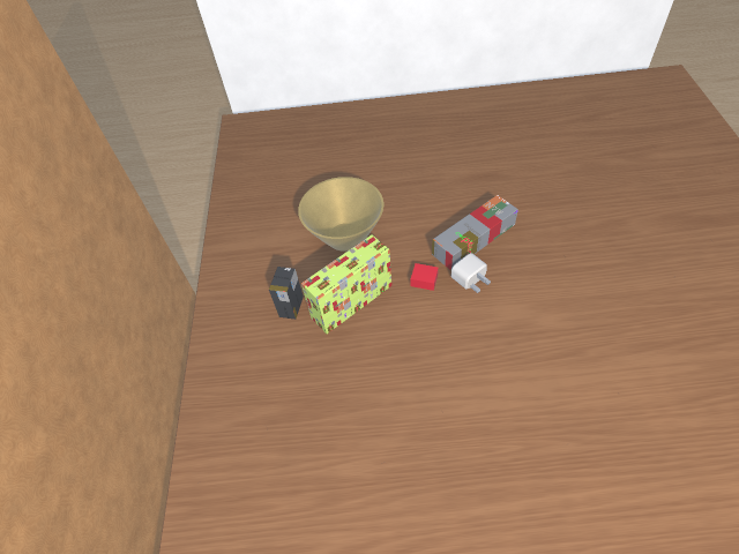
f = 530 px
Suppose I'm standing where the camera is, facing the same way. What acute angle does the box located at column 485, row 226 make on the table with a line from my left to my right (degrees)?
39°.
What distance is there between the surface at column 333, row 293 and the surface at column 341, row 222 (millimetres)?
215 millimetres.
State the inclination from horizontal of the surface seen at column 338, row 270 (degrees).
0°.
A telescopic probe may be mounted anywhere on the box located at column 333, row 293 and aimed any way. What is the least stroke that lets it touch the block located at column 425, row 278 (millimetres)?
29 millimetres.
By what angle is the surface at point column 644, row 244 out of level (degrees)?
0°.
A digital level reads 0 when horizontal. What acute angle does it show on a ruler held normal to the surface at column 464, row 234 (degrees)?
90°.
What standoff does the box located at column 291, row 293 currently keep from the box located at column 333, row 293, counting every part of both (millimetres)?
22 millimetres.
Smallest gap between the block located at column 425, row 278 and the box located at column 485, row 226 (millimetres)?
20 millimetres.
